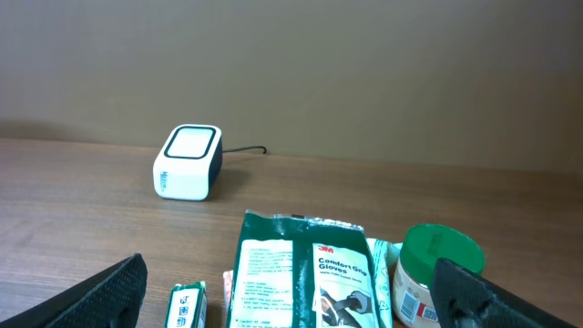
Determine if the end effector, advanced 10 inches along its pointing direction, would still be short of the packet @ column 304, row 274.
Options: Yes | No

No

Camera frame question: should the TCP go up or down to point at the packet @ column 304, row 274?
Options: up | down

down

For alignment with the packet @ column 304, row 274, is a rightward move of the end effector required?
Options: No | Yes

Yes

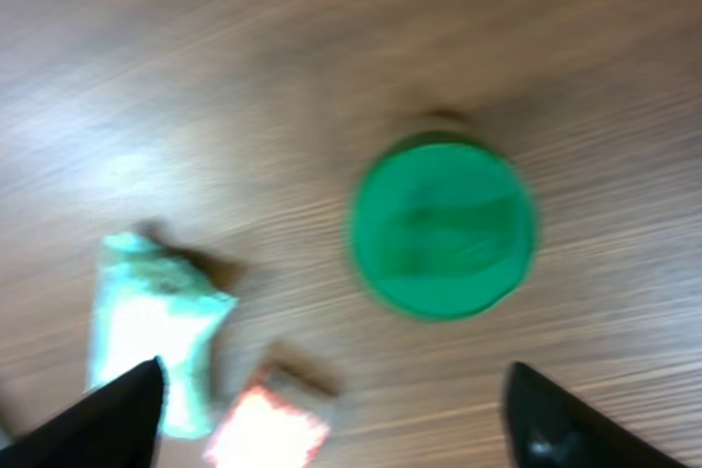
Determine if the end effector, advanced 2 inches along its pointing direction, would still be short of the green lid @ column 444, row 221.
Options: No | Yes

Yes

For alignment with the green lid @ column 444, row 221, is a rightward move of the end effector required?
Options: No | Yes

Yes

